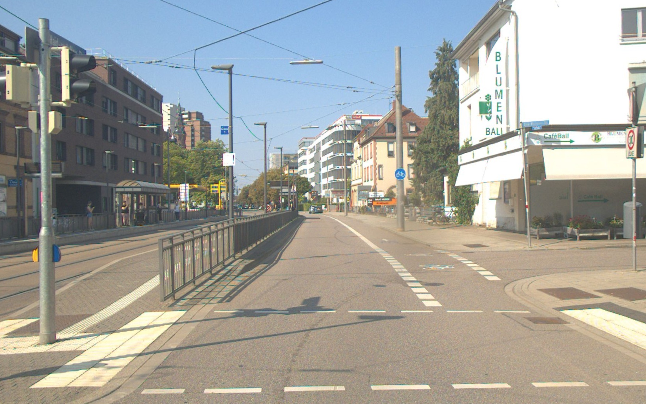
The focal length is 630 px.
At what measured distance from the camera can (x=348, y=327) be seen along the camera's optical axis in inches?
310

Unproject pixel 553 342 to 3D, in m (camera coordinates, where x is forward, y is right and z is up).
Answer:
(6.91, 2.54, -1.48)

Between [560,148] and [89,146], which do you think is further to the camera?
[89,146]

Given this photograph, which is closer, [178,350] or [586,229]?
[178,350]

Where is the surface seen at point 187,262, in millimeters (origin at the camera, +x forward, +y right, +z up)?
(10535, -2245, -952)

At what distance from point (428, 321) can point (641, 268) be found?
709cm

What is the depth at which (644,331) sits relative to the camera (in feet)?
24.3

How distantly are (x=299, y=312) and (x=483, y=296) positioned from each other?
3.37 meters

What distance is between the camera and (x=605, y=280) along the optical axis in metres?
11.4

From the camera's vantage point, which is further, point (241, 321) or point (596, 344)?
point (241, 321)

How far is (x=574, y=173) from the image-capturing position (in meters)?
19.7

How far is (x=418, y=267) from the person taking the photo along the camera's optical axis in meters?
14.4

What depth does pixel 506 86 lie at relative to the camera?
28.9 meters

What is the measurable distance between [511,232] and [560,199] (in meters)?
3.23

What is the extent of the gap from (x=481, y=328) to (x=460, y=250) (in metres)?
11.8

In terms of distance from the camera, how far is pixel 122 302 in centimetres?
994

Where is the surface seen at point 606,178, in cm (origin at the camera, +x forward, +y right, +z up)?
(1974, 896, 72)

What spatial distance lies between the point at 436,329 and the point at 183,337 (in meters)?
3.06

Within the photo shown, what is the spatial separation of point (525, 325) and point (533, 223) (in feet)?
52.6

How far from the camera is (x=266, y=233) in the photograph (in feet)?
81.9

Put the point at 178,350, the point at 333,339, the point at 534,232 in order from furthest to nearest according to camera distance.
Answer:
the point at 534,232 → the point at 333,339 → the point at 178,350

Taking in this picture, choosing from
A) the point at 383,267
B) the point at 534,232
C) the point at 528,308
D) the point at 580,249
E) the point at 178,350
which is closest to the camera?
the point at 178,350

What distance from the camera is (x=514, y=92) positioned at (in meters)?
28.4
